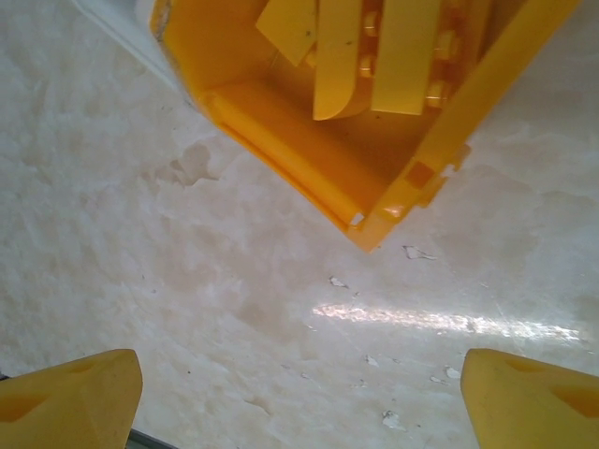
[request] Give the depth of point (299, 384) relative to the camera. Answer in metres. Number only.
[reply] 0.266
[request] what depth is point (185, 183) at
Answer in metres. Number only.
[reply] 0.267
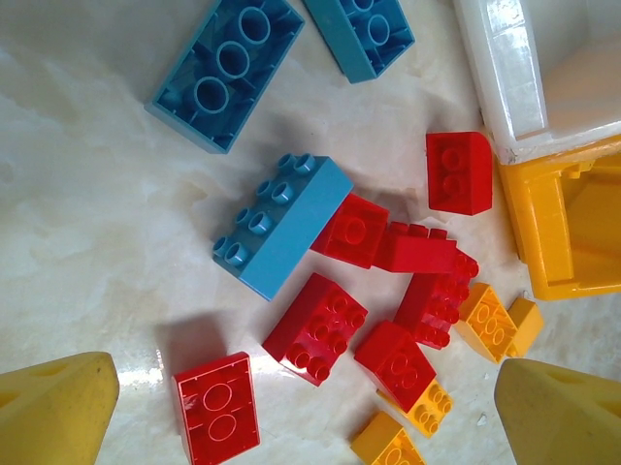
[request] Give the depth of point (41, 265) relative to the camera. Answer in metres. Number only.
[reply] 0.141
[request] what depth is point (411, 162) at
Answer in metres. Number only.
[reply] 0.229
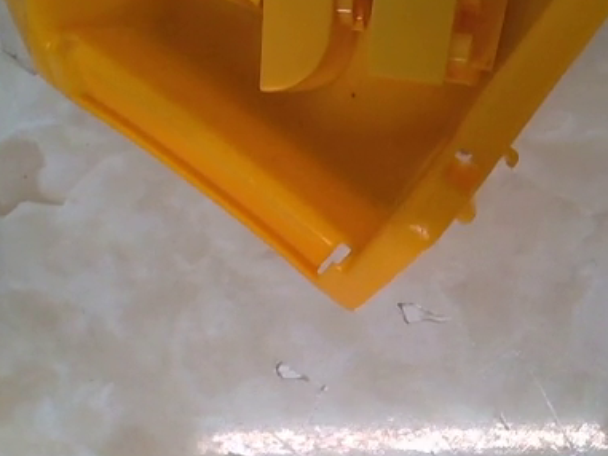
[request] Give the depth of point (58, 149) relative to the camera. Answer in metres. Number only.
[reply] 0.237
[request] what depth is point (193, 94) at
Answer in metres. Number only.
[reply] 0.187
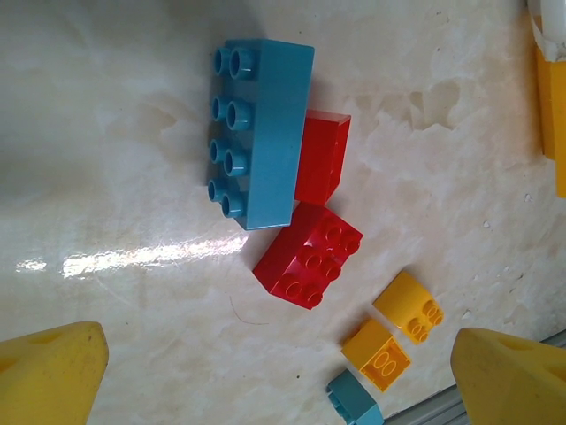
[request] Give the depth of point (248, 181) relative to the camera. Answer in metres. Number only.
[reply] 0.119
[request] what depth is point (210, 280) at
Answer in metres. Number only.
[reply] 0.166
